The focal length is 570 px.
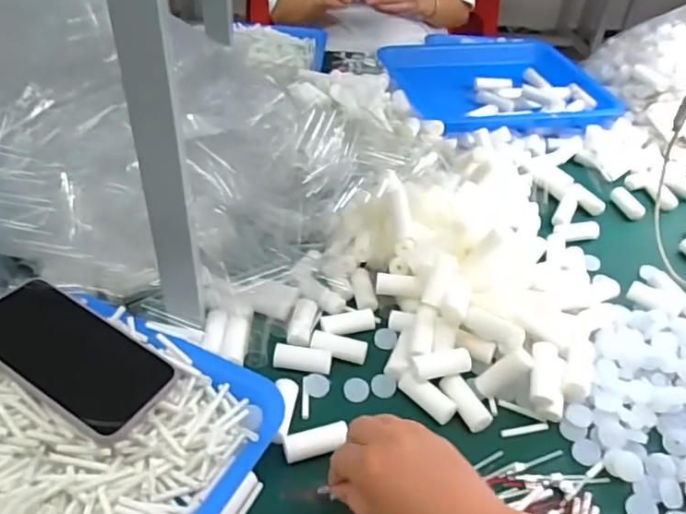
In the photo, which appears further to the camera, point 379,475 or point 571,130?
point 571,130

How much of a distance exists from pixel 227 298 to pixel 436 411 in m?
0.209

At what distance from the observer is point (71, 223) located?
19.62 inches

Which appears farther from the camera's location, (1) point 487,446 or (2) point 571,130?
(2) point 571,130

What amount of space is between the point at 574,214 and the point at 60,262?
604 millimetres

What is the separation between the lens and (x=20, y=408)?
0.406m

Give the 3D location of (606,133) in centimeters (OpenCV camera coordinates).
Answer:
(38.4, -18.1, 83.1)

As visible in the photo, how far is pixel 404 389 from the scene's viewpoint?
485mm

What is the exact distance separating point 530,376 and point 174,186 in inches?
12.72

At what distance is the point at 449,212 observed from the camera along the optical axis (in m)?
0.591

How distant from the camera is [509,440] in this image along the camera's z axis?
1.505ft

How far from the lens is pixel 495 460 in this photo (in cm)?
44.1

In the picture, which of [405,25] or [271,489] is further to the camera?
[405,25]

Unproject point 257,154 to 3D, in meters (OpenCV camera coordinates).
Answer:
(-0.096, -0.114, 0.630)

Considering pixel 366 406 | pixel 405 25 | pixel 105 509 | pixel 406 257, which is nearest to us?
pixel 105 509

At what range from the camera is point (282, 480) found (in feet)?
1.383

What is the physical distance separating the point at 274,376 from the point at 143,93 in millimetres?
254

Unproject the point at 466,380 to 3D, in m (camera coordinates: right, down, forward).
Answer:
(0.108, 0.108, 0.494)

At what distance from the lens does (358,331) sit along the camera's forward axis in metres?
0.538

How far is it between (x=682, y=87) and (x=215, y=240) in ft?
2.315

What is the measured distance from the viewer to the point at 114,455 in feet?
1.318

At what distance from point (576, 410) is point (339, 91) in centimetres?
51.3

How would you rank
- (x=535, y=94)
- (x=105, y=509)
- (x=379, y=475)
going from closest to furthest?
(x=379, y=475), (x=105, y=509), (x=535, y=94)
